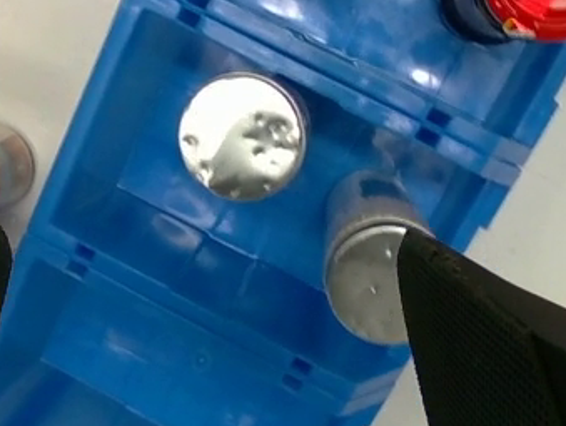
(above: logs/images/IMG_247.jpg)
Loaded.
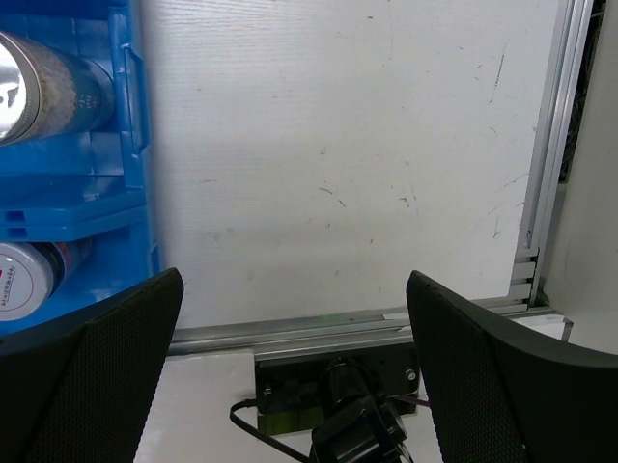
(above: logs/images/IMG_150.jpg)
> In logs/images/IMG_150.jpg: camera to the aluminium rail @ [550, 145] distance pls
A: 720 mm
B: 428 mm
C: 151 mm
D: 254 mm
B: 428 mm
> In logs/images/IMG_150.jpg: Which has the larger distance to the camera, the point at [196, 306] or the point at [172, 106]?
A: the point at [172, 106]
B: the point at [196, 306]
B: the point at [196, 306]
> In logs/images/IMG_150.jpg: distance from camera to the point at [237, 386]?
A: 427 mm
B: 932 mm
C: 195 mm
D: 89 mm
A: 427 mm
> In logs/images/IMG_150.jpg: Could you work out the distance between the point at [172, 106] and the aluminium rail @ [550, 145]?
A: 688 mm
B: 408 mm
B: 408 mm
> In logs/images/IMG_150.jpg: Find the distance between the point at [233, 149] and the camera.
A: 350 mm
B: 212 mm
A: 350 mm
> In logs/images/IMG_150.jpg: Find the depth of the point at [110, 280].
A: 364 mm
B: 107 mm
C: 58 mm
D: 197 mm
A: 364 mm
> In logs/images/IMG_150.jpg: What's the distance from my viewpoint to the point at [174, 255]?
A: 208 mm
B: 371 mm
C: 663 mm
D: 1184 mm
B: 371 mm
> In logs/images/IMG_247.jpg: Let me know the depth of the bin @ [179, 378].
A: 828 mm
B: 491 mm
B: 491 mm
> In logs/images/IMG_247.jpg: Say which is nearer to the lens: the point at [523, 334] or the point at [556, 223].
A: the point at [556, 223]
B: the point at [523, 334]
B: the point at [523, 334]
